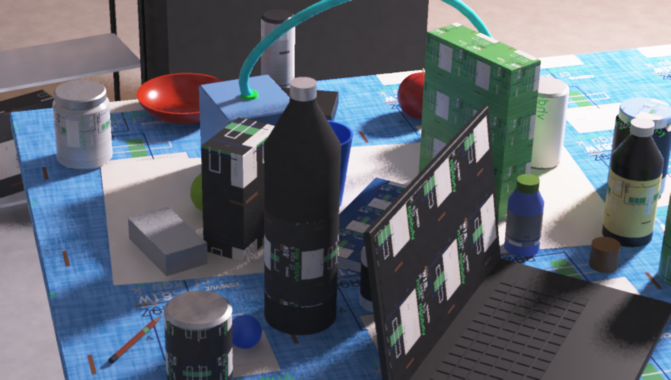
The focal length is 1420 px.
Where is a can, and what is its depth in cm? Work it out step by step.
Position in the image: (549, 123)
Endpoints: (545, 169), (554, 78)
Size in pixels = sqrt((554 - 545)^2 + (169 - 78)^2) = 91 px
Actual size: about 13.2 cm
Distance = focal length * actual size / size in pixels = 1420 * 13.2 / 91 = 206.0 cm
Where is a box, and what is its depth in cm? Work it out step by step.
Position in the image: (234, 189)
Endpoints: (227, 257), (239, 117)
Size in pixels = sqrt((239 - 227)^2 + (257 - 117)^2) = 141 px
Actual size: about 18.3 cm
Distance = focal length * actual size / size in pixels = 1420 * 18.3 / 141 = 184.3 cm
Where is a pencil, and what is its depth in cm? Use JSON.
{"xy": [133, 340], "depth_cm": 167.1}
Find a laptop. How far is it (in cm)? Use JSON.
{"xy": [485, 296], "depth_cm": 176.2}
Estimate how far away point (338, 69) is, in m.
3.28
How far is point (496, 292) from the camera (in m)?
1.77
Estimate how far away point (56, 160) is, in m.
2.08
